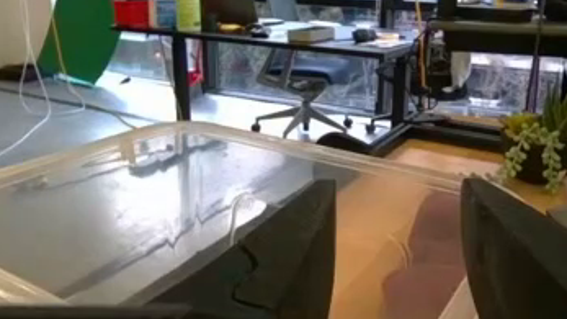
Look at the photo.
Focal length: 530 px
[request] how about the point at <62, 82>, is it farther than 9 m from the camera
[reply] No.
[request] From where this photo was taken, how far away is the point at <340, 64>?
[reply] Roughly 3.52 m.
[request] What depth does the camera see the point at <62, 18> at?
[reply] Roughly 4.57 m.
